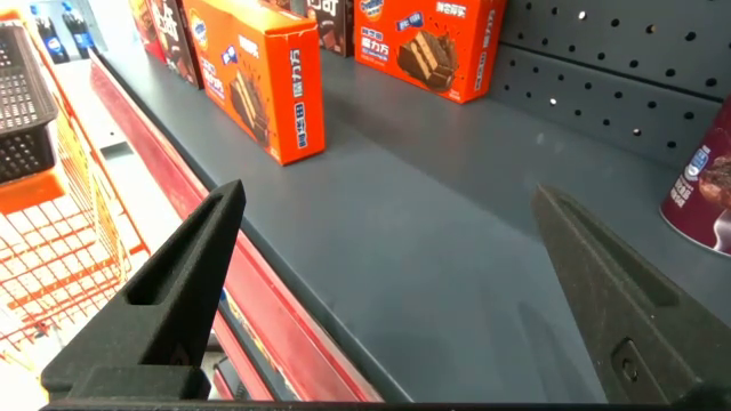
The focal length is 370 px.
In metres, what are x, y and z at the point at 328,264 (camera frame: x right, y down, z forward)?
(-0.022, 0.036, 0.224)

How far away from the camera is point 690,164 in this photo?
0.242 meters

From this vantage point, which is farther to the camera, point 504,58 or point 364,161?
point 504,58

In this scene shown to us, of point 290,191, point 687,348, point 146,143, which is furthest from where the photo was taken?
point 146,143

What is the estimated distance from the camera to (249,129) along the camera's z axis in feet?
1.064

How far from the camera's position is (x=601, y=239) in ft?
0.318

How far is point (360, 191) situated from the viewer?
0.278 meters

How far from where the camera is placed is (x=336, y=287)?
0.212 m

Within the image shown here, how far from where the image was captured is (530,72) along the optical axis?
0.368 meters

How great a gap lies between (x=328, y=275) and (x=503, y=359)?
0.101 metres

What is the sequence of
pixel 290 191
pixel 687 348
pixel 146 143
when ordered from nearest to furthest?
pixel 687 348, pixel 290 191, pixel 146 143

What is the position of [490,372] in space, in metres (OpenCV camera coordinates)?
(0.060, 0.081, 0.180)

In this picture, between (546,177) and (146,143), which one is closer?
(546,177)

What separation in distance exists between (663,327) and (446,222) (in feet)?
0.607

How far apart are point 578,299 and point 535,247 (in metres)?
0.154

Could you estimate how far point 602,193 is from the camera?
0.284 metres

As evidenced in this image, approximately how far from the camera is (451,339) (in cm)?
19.2

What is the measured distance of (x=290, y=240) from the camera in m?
0.238

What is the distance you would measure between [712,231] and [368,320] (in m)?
0.226

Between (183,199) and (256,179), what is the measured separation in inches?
2.82

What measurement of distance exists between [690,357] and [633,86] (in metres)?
0.319

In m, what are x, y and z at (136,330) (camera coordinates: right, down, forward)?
(-0.042, 0.023, 0.069)

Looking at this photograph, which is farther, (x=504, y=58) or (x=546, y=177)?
(x=504, y=58)
